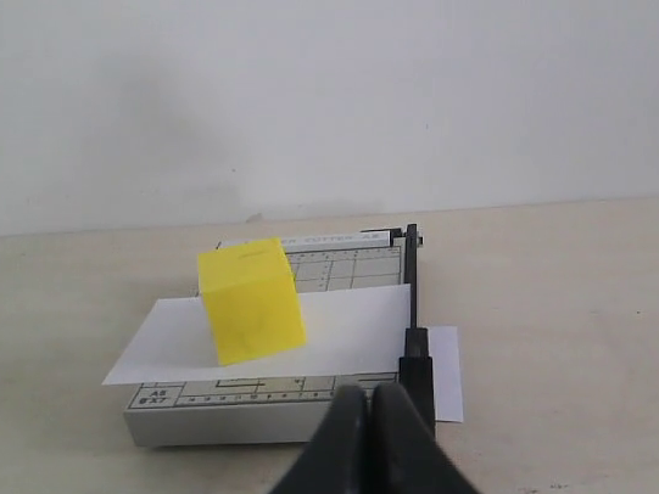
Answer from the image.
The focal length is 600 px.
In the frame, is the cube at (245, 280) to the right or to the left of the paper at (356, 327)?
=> left
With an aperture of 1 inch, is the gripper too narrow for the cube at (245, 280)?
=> yes
